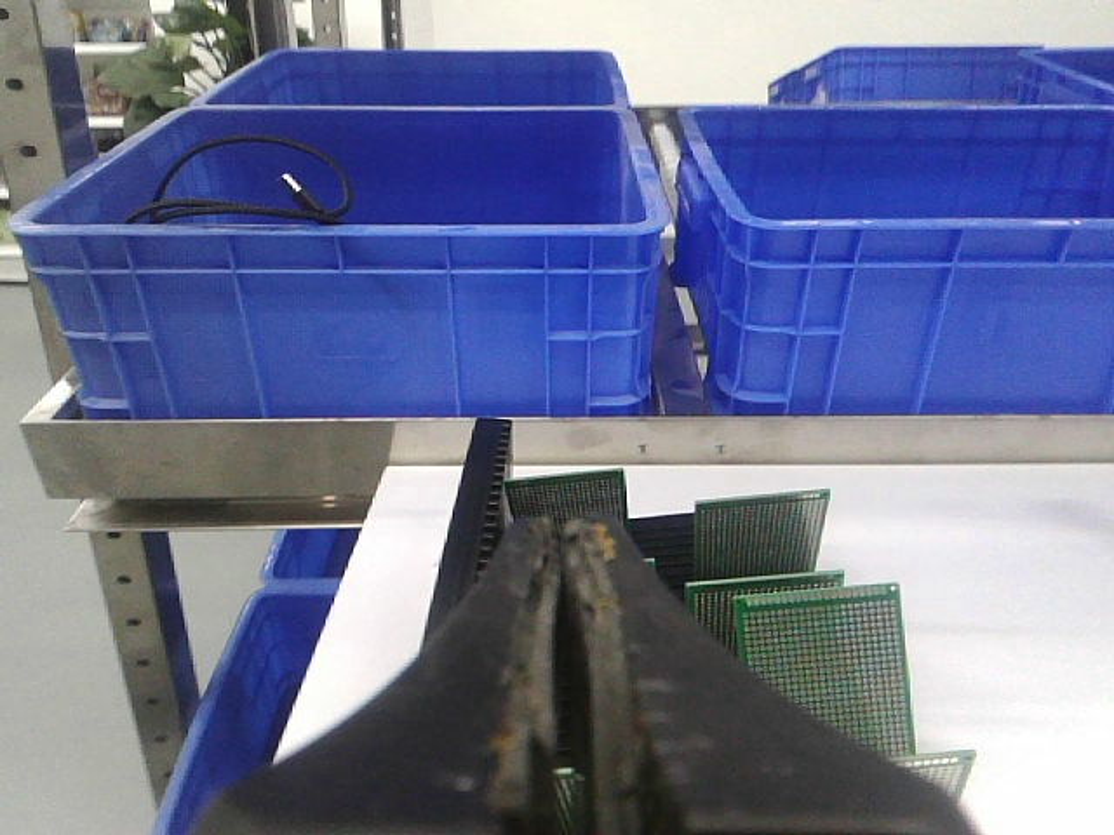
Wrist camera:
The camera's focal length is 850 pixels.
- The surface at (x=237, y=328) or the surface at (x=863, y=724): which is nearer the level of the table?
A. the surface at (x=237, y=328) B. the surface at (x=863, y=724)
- B
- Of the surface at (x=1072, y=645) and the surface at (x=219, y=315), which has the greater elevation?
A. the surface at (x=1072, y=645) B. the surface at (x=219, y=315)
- B
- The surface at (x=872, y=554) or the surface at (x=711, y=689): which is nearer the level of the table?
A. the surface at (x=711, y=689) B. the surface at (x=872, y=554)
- B
